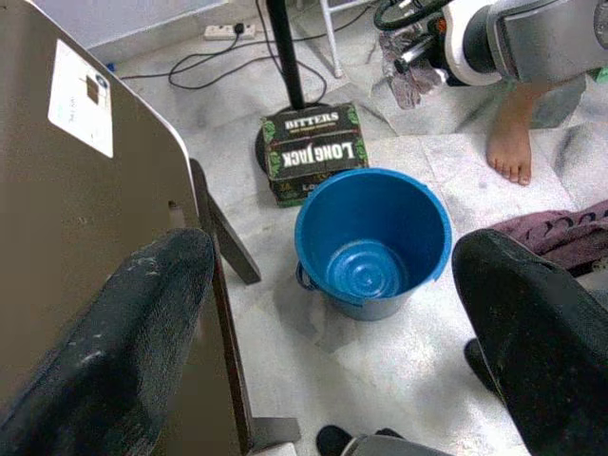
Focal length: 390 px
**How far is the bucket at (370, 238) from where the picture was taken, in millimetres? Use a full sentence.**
The estimated depth of the bucket at (370, 238) from the camera is 872 millimetres.

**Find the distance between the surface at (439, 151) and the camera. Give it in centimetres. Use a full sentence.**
In this image, the depth of the surface at (439, 151) is roughly 99.4 centimetres.

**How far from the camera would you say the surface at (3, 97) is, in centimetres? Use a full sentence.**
Along the camera's viewing axis, the surface at (3, 97) is 22.2 centimetres out.

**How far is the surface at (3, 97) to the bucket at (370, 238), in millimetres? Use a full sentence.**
The straight-line distance between the surface at (3, 97) and the bucket at (370, 238) is 732 millimetres.

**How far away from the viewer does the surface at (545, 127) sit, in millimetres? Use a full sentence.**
Seen from the camera, the surface at (545, 127) lies at a depth of 1003 millimetres.

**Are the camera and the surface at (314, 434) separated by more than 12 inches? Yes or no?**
yes

